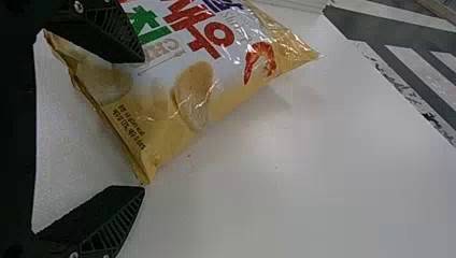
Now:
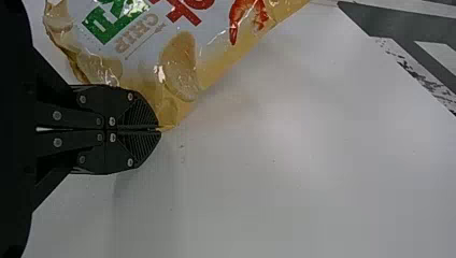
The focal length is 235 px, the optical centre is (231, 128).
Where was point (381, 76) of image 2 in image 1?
[366, 84]
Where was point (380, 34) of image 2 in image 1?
[355, 38]
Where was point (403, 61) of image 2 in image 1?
[376, 64]
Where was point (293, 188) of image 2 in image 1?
[296, 196]
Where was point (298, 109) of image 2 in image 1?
[295, 117]
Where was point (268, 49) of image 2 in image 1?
hidden
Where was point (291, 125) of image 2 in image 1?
[290, 133]
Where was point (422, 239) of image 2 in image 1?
[409, 238]
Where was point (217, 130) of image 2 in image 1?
[221, 140]
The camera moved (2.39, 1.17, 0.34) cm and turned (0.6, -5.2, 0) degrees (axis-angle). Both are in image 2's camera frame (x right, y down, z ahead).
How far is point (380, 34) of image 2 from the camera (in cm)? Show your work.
In image 1: (355, 38)
Lens distortion: small
With the camera's turn undone = (355, 38) rotated by (-0.6, 5.2, 0) degrees = (383, 36)
Parallax in x = 383 - 380 = 3 px, too small to triangulate
Depth: about 252.6 cm
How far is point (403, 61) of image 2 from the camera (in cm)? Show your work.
In image 1: (376, 64)
Lens distortion: small
With the camera's turn undone = (376, 64) rotated by (-0.6, 5.2, 0) degrees = (407, 63)
Parallax in x = 407 - 403 = 4 px, too small to triangulate
Depth: about 222.3 cm
